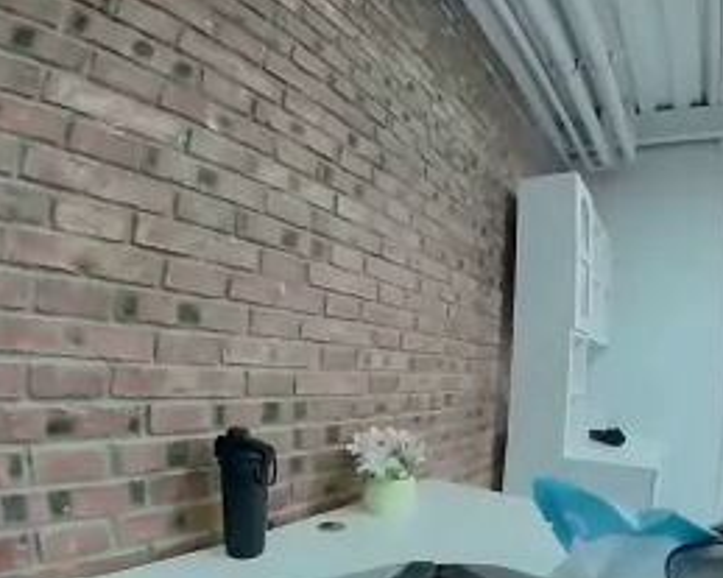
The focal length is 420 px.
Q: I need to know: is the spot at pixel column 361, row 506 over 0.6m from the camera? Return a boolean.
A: True
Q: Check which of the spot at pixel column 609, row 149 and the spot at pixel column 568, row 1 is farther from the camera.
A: spot at pixel column 609, row 149
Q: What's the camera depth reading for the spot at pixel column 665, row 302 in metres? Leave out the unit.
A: 2.26
